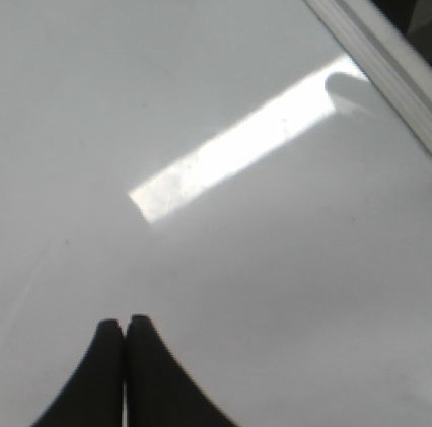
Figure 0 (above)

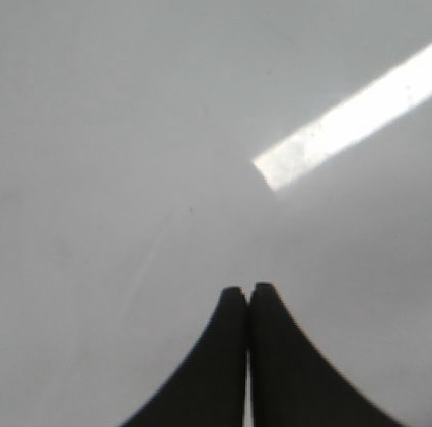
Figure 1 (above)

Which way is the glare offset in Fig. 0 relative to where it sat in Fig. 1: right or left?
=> left
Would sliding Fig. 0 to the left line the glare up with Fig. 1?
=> no
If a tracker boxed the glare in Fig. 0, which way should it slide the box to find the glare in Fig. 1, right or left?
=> right
